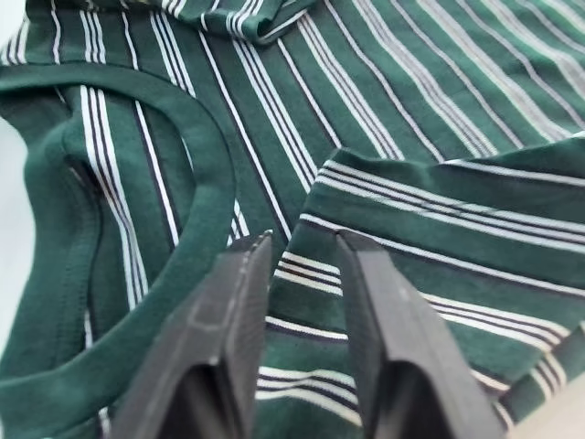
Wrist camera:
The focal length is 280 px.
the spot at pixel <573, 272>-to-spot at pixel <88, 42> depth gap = 89 millimetres.
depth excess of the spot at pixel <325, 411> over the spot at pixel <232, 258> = 26 millimetres.
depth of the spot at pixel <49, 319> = 129 millimetres.
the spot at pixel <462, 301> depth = 116 millimetres.
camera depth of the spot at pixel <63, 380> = 115 millimetres.
